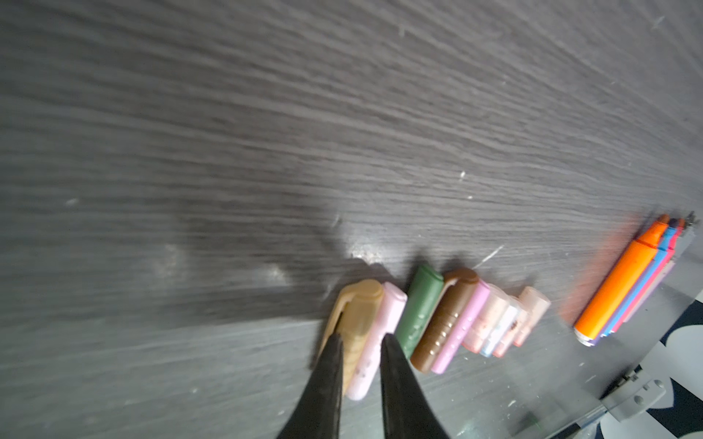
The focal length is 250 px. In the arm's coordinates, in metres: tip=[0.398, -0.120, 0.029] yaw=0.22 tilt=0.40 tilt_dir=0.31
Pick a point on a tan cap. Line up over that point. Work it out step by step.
Tan cap: pixel (359, 304)
Going straight down, the gripper lands at: (353, 339)
Gap right in the image ≈ 0.004 m
Gap up in the image ≈ 0.014 m
Image right, in the arm's axes = (cos(yaw), sin(yaw)) = (cos(0.22), sin(0.22)) = (0.976, 0.218)
Image up, in the arm's axes = (-sin(yaw), cos(yaw)) = (-0.218, 0.976)
Move = gap right × image right + gap up × image up = 0.004 × (0.976, 0.218) + 0.014 × (-0.218, 0.976) = (0.001, 0.015) m
Goal = tip + move = (0.398, -0.120) + (0.001, 0.015) = (0.399, -0.105) m
Length of the move = √(0.001² + 0.015²) = 0.015 m
Lined up before the move (within 0.02 m)? 0.015 < 0.02, so yes
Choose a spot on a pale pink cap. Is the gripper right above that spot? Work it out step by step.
Pale pink cap: pixel (383, 323)
Going straight down, the gripper lands at: (353, 339)
Gap right in the image ≈ 0.014 m
Gap up in the image ≈ 0.003 m
Image right, in the arm's axes = (cos(yaw), sin(yaw)) = (cos(0.22), sin(0.22)) = (0.976, 0.218)
Image up, in the arm's axes = (-sin(yaw), cos(yaw)) = (-0.218, 0.976)
Move = gap right × image right + gap up × image up = 0.014 × (0.976, 0.218) + 0.003 × (-0.218, 0.976) = (0.013, 0.006) m
Goal = tip + move = (0.398, -0.120) + (0.013, 0.006) = (0.411, -0.114) m
Length of the move = √(0.013² + 0.006²) = 0.014 m
Lined up (within 0.02 m)? 0.014 < 0.02, so yes
